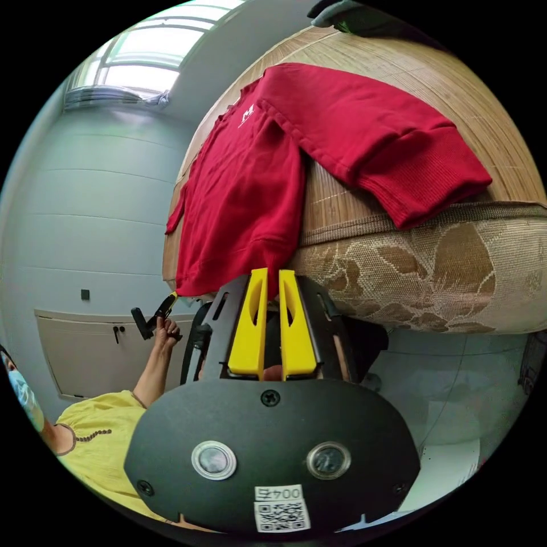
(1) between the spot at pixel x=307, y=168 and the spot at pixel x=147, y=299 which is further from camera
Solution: The spot at pixel x=147, y=299
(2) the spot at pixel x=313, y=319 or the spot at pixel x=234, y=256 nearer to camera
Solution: The spot at pixel x=313, y=319
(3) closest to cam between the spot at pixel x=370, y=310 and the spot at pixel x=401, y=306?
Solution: The spot at pixel x=401, y=306
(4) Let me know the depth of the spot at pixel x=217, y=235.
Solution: 241 mm
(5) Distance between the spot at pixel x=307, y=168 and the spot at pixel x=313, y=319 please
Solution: 196 mm
